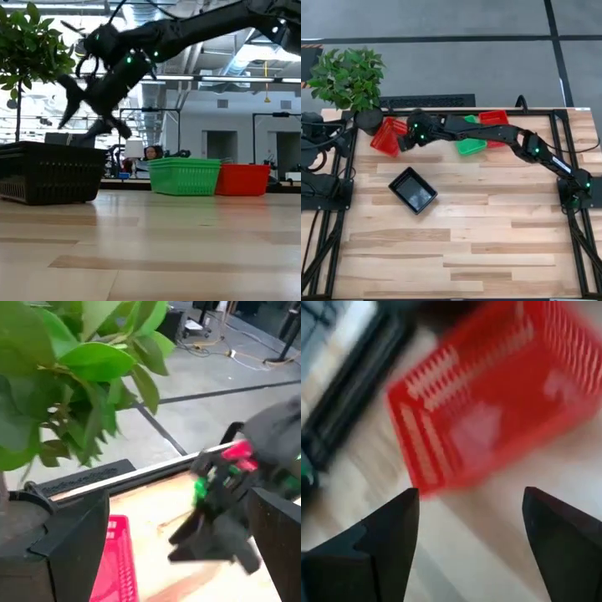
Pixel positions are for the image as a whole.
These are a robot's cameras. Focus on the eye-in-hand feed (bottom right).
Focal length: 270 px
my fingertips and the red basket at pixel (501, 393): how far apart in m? About 0.164m
